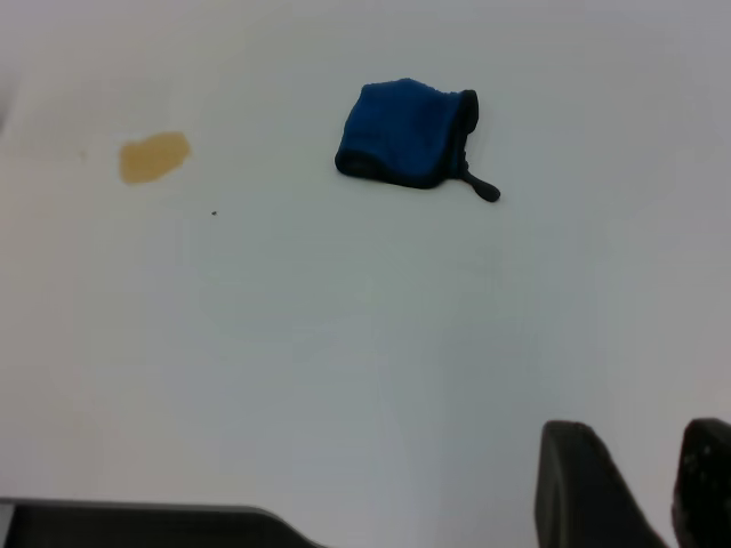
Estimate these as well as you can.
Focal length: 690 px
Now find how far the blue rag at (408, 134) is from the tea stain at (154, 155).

9.2 inches.

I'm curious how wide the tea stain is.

2.6 inches.

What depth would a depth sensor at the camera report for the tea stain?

25.4 inches.

